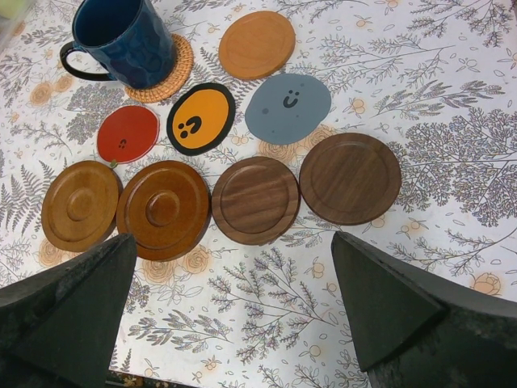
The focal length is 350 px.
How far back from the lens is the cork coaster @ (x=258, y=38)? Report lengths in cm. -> 40.1
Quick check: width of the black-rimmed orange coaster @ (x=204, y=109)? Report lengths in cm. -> 8.8
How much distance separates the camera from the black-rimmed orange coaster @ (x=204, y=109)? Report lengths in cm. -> 39.8
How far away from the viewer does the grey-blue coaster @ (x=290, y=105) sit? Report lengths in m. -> 0.368
